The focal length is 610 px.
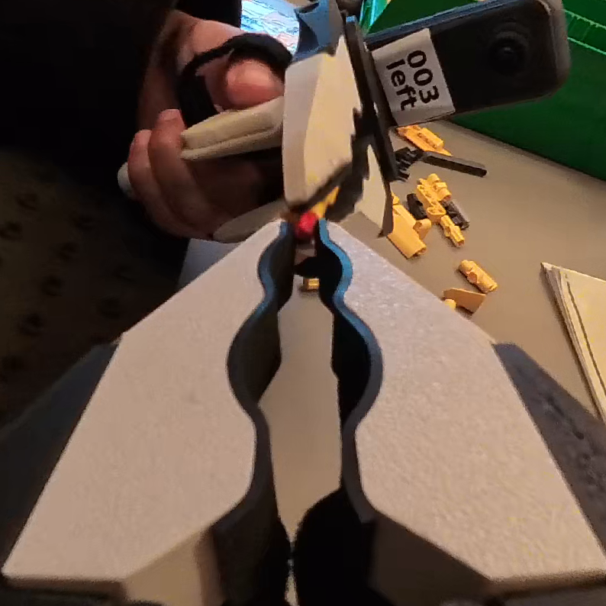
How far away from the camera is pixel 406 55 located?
0.274 meters

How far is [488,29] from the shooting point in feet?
0.829

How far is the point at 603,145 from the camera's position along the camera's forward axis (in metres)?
0.533

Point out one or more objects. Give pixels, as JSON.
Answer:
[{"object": "red pin", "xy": [304, 227]}]

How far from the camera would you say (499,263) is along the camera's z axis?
1.346ft

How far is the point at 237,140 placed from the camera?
0.192m

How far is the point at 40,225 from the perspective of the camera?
0.266 metres

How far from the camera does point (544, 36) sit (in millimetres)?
244
